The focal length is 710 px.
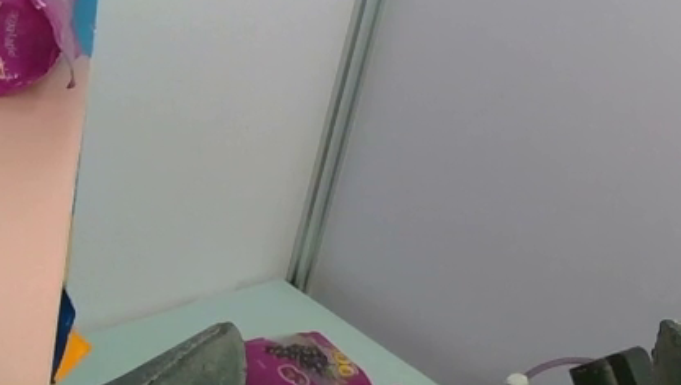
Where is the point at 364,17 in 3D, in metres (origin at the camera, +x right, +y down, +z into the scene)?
(0.039, -0.247, 1.031)

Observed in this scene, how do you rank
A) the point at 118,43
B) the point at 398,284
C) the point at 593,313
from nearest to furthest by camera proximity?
1. the point at 118,43
2. the point at 593,313
3. the point at 398,284

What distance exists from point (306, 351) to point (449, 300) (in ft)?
0.792

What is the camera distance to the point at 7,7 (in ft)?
1.354

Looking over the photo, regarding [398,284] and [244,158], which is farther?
[398,284]

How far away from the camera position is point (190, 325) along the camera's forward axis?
0.976 m

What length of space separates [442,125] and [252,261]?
35.4cm

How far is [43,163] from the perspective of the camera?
36.9 centimetres

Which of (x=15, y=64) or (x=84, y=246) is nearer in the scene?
(x=15, y=64)

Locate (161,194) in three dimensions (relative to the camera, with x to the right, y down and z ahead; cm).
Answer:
(-21.4, 0.4, 91.3)

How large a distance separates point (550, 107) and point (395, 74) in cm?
24.6

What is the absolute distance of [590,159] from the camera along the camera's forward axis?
84.2cm

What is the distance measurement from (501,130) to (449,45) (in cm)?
13.9

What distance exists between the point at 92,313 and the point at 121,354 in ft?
0.211

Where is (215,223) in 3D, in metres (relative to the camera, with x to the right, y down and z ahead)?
(-0.166, 0.045, 1.001)

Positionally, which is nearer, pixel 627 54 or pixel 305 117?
pixel 627 54

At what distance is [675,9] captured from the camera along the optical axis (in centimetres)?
76.4

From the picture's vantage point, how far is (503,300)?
94.0 centimetres

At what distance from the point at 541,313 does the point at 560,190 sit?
0.168 meters

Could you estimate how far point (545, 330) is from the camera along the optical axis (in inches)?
35.53

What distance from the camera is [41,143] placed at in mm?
389

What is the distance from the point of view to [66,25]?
17.25 inches

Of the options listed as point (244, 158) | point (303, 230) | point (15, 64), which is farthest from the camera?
point (303, 230)
